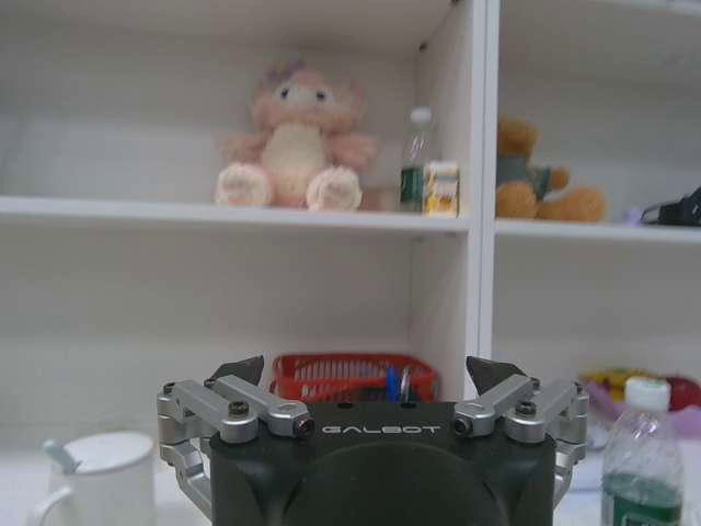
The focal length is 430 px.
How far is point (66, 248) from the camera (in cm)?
70.3
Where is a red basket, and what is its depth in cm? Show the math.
Location: (362, 380)
Edge pixels: (275, 378), (437, 378)
Size in pixels = 437 - 275 = 162 px
Real size ≈ 23.8 cm
Distance from the camera = focal length · real size / size in pixels = 430 · 23.8 / 162 = 63.2 cm
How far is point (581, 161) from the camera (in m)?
0.869
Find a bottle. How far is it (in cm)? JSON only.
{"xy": [643, 471], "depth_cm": 36.4}
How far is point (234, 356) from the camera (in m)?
0.750
